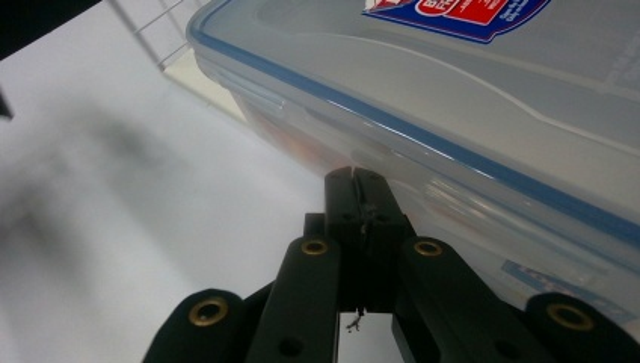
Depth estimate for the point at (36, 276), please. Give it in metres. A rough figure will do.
0.18 m.
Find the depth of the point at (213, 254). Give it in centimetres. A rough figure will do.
17 cm.
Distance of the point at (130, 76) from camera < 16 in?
Yes.
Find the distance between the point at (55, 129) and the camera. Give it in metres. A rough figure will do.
0.26 m.
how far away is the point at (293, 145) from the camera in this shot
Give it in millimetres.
172 mm.
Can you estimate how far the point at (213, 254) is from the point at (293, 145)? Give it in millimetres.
69 mm.
